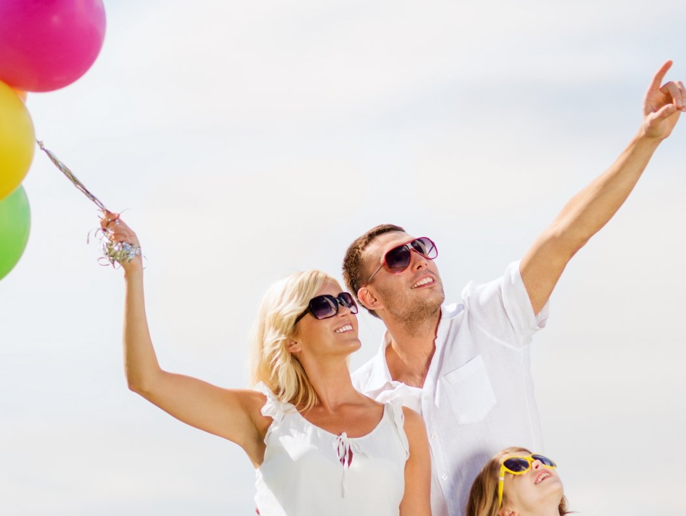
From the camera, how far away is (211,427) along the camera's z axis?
417 centimetres

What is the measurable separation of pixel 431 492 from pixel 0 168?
1.92 meters

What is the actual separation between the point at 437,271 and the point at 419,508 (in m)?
1.02

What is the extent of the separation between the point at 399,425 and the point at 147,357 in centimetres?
89

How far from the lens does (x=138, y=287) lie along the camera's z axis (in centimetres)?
402

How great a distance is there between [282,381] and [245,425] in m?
0.20

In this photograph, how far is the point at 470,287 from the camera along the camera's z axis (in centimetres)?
493

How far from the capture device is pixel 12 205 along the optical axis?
3.94 meters

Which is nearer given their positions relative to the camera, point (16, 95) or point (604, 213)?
point (16, 95)

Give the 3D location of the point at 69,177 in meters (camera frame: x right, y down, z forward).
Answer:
(-0.89, -0.26, 4.17)

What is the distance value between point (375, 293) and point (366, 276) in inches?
3.4

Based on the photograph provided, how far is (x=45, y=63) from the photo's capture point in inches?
145

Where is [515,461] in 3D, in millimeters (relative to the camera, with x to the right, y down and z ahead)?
(590, 700, 4501)

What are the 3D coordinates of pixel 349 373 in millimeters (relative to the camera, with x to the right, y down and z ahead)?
(20, 393, 4404)

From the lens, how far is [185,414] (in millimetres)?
4101

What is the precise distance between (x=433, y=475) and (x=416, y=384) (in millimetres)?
353

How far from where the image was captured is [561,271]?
4750 mm

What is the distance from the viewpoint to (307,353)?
4.33 meters

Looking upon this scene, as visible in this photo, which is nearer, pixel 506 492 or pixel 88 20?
pixel 88 20

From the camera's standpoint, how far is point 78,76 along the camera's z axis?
3820 mm
